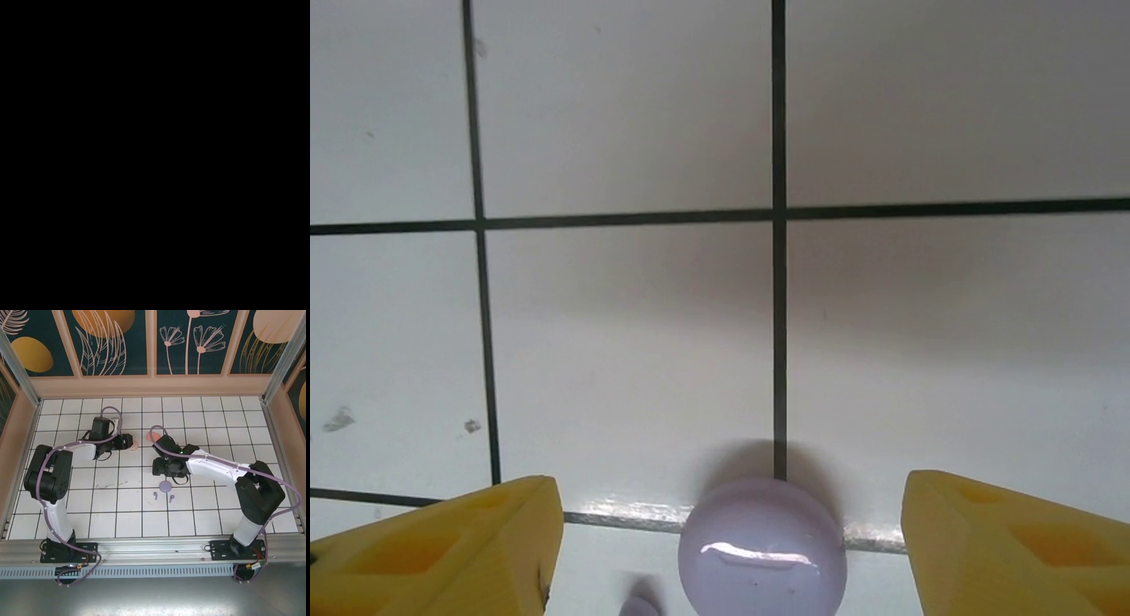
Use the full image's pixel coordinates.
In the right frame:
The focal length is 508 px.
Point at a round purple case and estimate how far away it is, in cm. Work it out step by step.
Position in the image: (761, 548)
Endpoints: (678, 546), (843, 546)
Apparent span = 843 - 678 = 165 px
Physical span ≈ 4.9 cm
Depth = focal length × physical span / apparent span = 508 × 4.9 / 165 = 15.1 cm
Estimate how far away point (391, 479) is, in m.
0.19
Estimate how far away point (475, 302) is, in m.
0.17
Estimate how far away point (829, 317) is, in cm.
14.9
